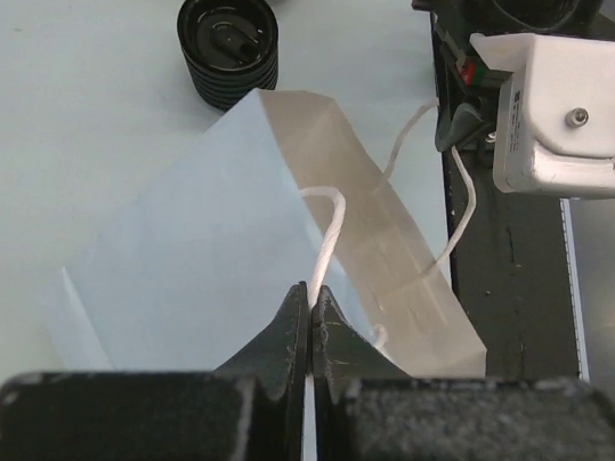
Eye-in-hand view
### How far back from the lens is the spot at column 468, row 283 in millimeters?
451mm

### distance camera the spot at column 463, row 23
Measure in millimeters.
181mm

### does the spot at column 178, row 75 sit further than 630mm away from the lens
no

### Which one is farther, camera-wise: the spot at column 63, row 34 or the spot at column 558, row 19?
the spot at column 63, row 34

